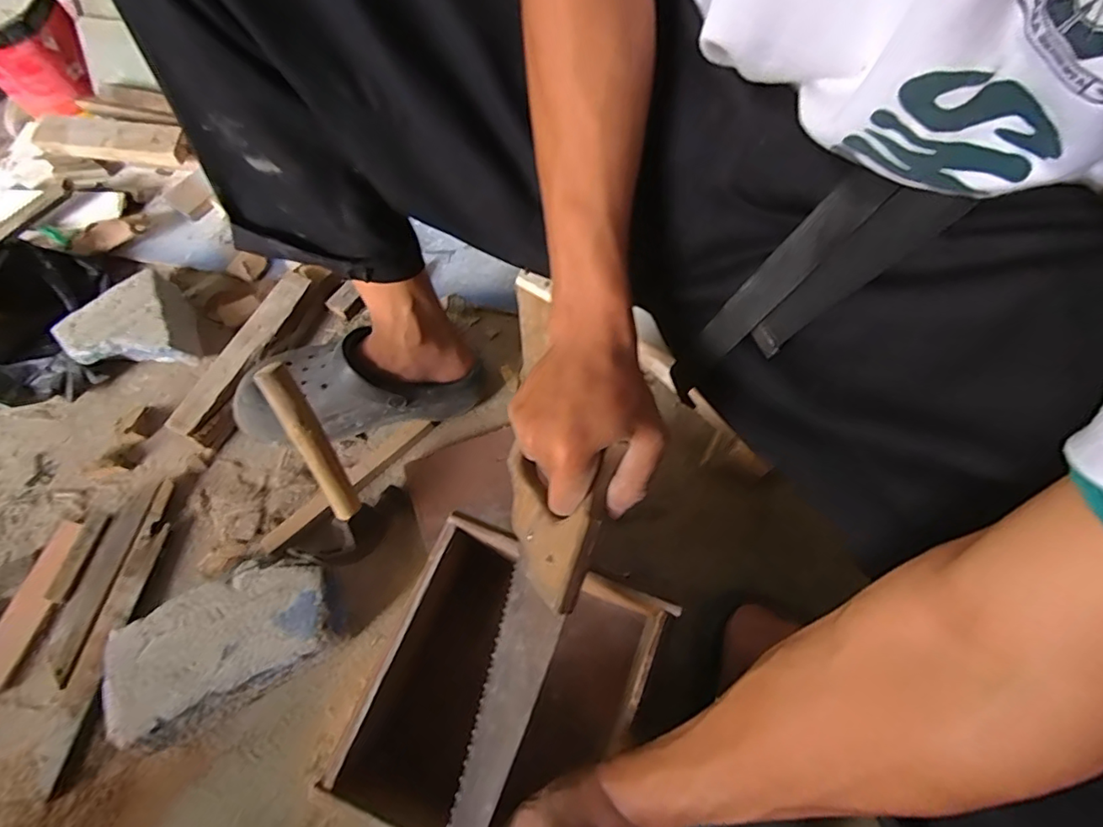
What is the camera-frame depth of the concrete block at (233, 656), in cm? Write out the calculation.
Opposite edges: (102, 709), (326, 585)
Physical size across the view ≈ 25.4 cm
Size in the image = √((326 − 102)² + (709 − 585)²) = 256 px
Focal length ≈ 550 px
Depth = focal length × physical size ÷ size in the image = 550 × 25.4 ÷ 256 = 54.6 cm
